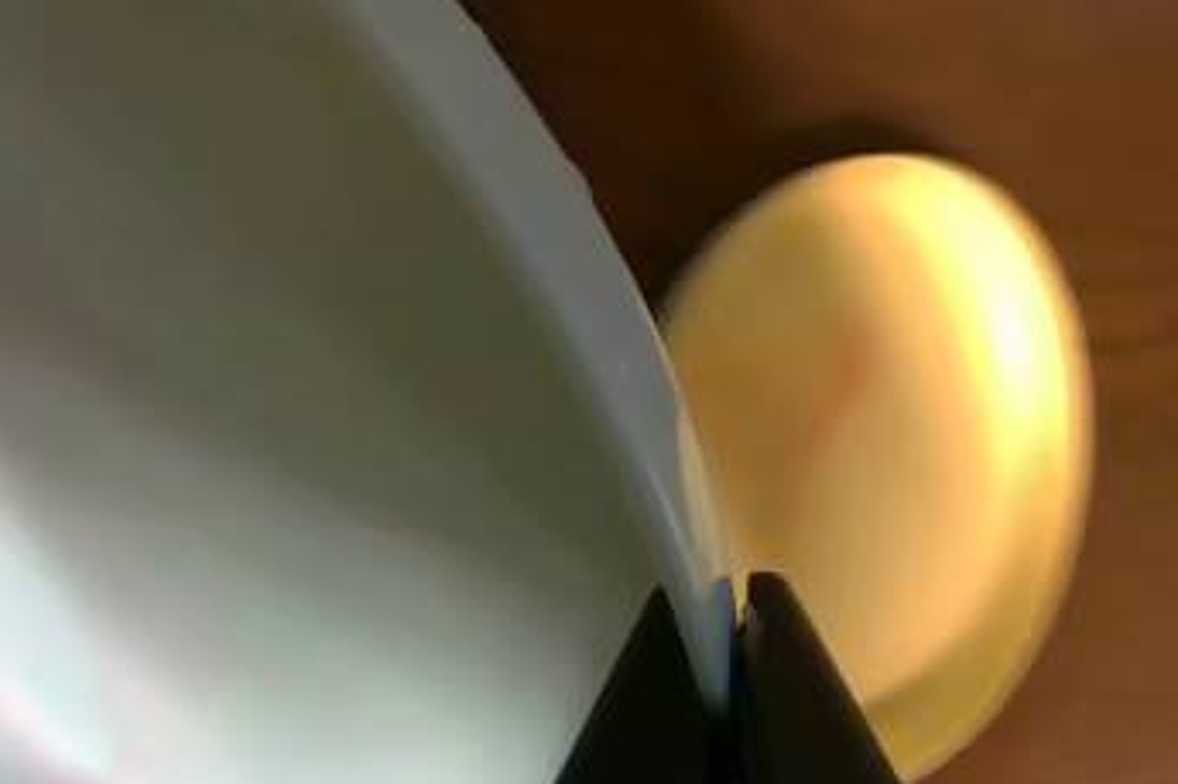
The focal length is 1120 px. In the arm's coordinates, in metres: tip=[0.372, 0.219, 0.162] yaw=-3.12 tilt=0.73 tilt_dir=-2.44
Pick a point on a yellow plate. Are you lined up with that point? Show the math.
Yellow plate: at (874, 330)
Where the gripper would land if lowered straight down: (231, 424)
Error right in the picture: about 0.182 m
Error up in the picture: about 0.016 m
Picture right, in the arm's axes = (cos(yaw), sin(yaw)) = (cos(-3.12), sin(-3.12)) = (-1.000, -0.022)
Picture up, in the arm's axes = (-sin(yaw), cos(yaw)) = (0.022, -1.000)
Move = error right * picture right + error up * picture up = 0.182 * (-1.000, -0.022) + 0.016 * (0.022, -1.000) = (-0.182, -0.020) m
New position = tip + move = (0.372, 0.219) + (-0.182, -0.020) = (0.190, 0.199) m
Length of the move = sqrt((-0.182)^2 + (-0.020)^2) = 0.183 m
Lined up (within 0.02 m)? 0.183 >= 0.02, so no
